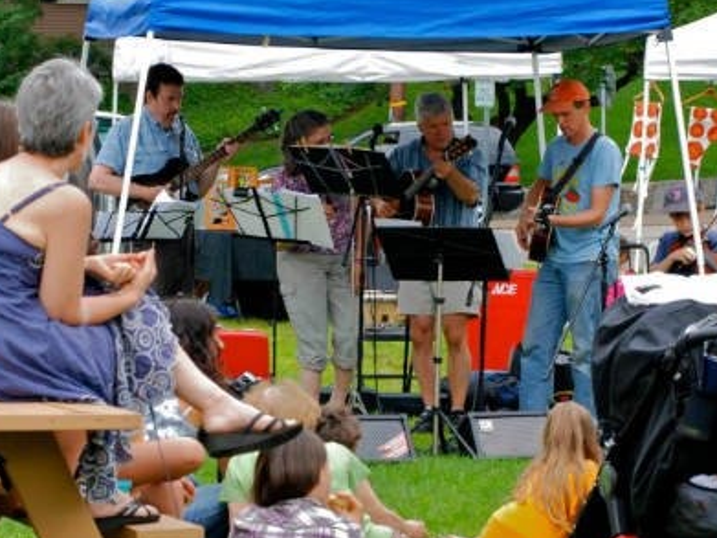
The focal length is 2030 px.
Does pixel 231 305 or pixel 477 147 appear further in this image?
pixel 231 305

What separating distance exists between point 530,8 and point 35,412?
5.26 m

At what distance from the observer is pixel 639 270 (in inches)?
584

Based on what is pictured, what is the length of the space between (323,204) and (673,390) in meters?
5.40

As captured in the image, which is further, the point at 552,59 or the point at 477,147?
the point at 552,59

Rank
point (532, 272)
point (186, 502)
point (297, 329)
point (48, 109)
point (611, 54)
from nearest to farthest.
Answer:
point (48, 109)
point (186, 502)
point (297, 329)
point (532, 272)
point (611, 54)

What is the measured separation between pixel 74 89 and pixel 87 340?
69cm

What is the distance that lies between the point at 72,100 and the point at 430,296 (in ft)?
18.9

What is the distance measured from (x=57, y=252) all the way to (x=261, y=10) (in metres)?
4.24

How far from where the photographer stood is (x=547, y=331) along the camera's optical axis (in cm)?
1094

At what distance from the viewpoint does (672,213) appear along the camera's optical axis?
47.6 ft

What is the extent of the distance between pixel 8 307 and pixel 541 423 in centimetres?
563

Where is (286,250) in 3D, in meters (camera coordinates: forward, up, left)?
(11.37, 0.10, 0.40)

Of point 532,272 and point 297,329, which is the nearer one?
point 297,329

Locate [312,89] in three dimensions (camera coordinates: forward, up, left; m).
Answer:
(38.61, 3.41, 0.87)

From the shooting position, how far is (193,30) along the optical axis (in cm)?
946

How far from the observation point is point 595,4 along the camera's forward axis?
9985mm

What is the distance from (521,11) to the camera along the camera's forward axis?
9.92m

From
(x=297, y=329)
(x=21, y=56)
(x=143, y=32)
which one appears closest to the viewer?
(x=143, y=32)

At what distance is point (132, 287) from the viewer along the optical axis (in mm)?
5704

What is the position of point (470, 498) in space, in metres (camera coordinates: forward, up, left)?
(9.41, -1.06, -0.52)

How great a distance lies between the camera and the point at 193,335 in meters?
7.59

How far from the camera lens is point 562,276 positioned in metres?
10.9
